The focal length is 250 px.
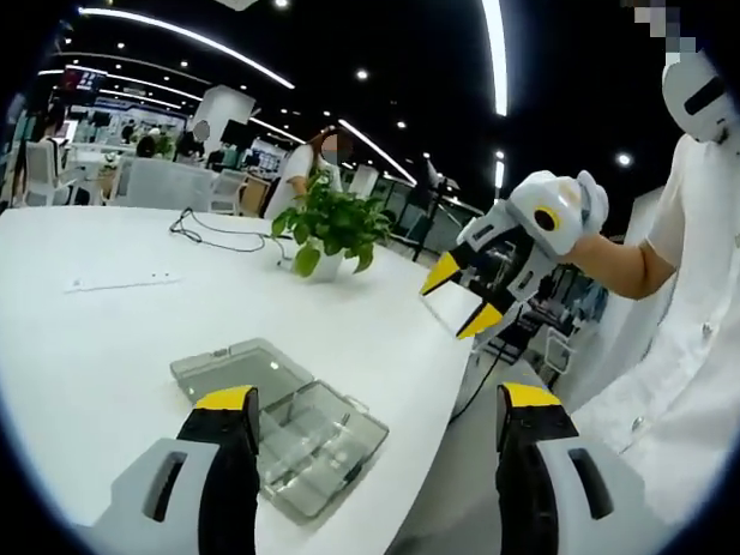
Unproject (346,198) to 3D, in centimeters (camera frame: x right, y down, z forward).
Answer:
(-7.1, -23.2, 71.5)

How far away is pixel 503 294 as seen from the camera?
8.56 inches

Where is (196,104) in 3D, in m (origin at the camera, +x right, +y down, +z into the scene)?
(-3.978, -3.909, 3.682)

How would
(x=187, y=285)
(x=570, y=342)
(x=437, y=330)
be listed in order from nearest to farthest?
(x=187, y=285) < (x=437, y=330) < (x=570, y=342)

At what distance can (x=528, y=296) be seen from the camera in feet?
0.69

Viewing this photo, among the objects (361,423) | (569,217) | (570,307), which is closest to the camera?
(569,217)

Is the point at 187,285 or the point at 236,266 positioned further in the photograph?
the point at 236,266

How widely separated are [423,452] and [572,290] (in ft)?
16.92

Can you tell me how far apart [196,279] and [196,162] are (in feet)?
12.11

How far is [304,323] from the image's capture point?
517mm

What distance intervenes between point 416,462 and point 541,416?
29.0 cm

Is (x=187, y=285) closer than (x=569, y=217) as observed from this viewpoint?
No

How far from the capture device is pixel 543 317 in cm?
234.3

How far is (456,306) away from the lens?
46.13 inches

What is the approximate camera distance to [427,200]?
222.0 cm

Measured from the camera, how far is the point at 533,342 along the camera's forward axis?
2.34m

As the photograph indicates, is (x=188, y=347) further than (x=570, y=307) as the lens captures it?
No

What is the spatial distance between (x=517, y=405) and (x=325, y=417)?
28.9 centimetres

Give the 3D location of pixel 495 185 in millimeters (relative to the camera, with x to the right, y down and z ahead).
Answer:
(2582, -1906, 4499)

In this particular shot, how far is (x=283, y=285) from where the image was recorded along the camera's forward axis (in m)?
0.64

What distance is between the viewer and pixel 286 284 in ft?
2.15

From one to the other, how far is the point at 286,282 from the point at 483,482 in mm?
633

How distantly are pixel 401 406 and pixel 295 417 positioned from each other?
0.602 ft
